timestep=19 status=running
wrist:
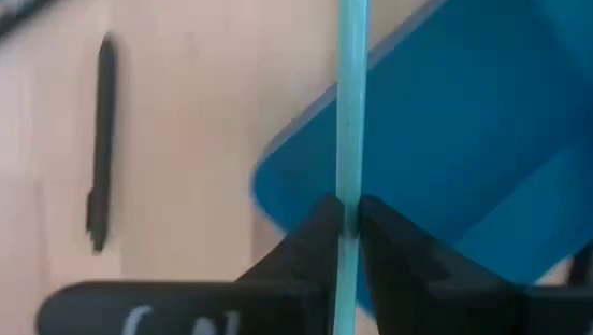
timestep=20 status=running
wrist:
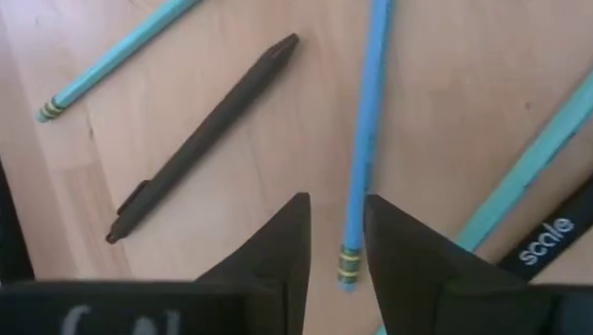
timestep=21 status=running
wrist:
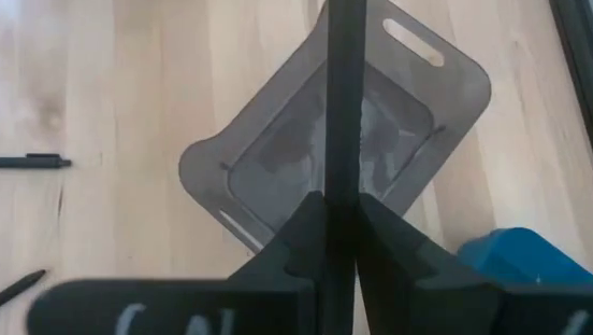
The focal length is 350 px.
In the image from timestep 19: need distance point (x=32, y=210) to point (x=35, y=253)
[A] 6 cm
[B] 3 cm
B
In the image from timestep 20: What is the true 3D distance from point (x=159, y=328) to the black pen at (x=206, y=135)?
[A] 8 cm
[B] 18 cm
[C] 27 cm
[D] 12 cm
D
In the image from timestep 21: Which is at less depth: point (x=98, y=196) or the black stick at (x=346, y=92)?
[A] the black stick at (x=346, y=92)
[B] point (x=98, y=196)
A
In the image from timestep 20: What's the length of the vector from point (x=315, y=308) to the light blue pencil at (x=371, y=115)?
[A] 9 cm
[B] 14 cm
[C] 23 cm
A
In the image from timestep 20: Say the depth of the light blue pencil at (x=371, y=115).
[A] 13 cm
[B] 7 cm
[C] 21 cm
A
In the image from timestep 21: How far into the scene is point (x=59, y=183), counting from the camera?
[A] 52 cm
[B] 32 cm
B
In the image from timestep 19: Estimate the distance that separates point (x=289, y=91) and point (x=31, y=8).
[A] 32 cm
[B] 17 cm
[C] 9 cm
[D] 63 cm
B
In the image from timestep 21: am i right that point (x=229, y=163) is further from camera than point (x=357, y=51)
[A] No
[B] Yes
B
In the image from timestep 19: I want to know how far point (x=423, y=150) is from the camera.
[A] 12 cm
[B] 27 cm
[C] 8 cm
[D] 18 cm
B
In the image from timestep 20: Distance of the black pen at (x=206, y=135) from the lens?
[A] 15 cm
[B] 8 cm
A
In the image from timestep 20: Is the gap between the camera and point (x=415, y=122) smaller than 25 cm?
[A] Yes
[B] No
A
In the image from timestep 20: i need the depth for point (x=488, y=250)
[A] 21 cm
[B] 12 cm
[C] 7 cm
B
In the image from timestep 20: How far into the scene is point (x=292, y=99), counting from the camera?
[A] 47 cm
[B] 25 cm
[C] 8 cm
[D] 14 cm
D
